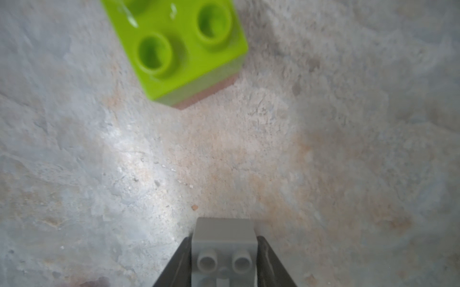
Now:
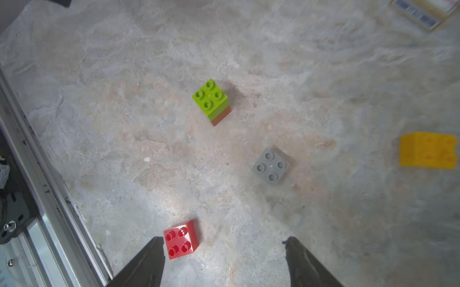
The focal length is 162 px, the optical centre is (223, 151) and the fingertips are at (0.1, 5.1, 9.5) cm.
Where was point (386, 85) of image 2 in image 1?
out of view
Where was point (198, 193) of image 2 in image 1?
[117, 248]
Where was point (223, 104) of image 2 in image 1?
[224, 69]
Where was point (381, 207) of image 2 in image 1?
out of view
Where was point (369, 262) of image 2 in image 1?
out of view
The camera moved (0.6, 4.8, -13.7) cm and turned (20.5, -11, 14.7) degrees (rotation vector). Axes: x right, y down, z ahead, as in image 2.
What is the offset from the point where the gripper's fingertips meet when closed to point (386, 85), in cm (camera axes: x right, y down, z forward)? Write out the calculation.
Match in image 1: out of view, so can't triangulate
Depth by eye: about 19.7 cm
Right of the camera: about 19.9 cm
Down from the camera: about -7.6 cm
From the fingertips = (right, down, depth) - fingertips = (19.9, -7.6, 19.7) - (0.1, 5.1, 9.5) = (19.8, -12.7, 10.2) cm
Between the fingers? no
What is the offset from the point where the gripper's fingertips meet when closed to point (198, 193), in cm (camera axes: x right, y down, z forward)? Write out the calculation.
Match in image 1: (117, 248)
Lens distortion: small
Without the rotation = (117, 248) rotated by (-20.5, 11, -14.7) degrees = (169, 365)
Shift in y = 365 - 193 = 172 px
Pixels from centre = 365 - 151 = 214 px
Depth = (focal length * move down - pixels from centre * move ahead) / shift = (162 * 4.8 - 214 * (-13.7)) / 172 = (777.6 - (-2931.8)) / 172 = 3709.4 / 172 = 21.6 cm
Right of the camera: about -3.3 cm
Down from the camera: about 5.1 cm
From the fingertips = (right, down, depth) - fingertips = (-3.3, 5.1, 21.6) - (0.1, 5.1, 9.5) = (-3.4, 0.0, 12.1) cm
Between the fingers? no
